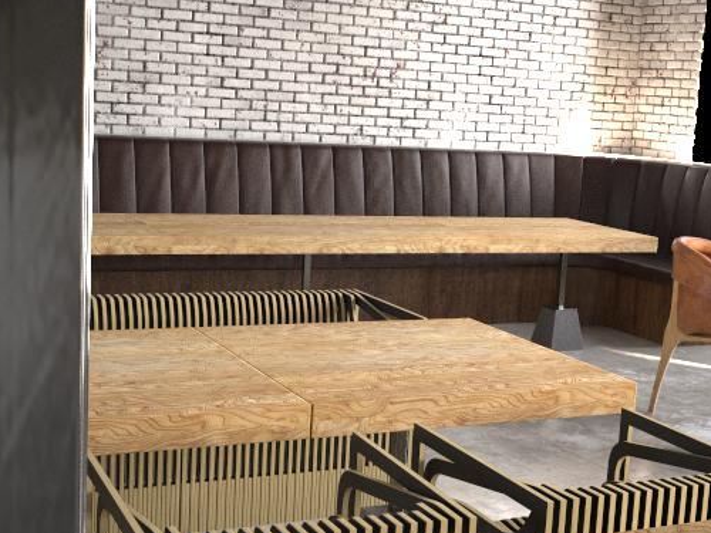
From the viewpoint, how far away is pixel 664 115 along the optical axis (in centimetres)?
957

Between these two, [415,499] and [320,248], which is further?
[320,248]

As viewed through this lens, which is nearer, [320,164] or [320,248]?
[320,248]

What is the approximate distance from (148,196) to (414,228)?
1746 mm

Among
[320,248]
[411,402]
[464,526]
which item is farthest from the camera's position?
[320,248]

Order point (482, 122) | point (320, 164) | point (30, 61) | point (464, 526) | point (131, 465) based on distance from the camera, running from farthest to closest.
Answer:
point (482, 122)
point (320, 164)
point (131, 465)
point (464, 526)
point (30, 61)

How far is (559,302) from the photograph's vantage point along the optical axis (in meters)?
7.80

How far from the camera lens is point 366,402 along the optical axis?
10.5 feet

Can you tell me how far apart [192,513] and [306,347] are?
892mm

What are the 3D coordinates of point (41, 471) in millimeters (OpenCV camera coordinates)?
(-118, 77, 486)

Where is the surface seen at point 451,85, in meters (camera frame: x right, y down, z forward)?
(0.71, -1.32, 9.23)

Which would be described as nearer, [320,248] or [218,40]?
[320,248]

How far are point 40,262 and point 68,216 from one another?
0.06ft

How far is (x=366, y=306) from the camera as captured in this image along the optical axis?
497 cm

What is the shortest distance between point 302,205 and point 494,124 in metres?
1.89

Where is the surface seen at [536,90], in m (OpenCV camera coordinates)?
(1.38, -1.34, 9.53)

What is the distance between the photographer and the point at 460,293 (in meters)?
8.39

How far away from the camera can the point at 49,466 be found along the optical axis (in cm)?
49

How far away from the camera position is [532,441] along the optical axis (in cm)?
567

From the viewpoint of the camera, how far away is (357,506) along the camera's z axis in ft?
9.96

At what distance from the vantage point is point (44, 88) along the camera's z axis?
466mm

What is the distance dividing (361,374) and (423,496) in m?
0.91

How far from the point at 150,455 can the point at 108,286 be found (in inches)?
130
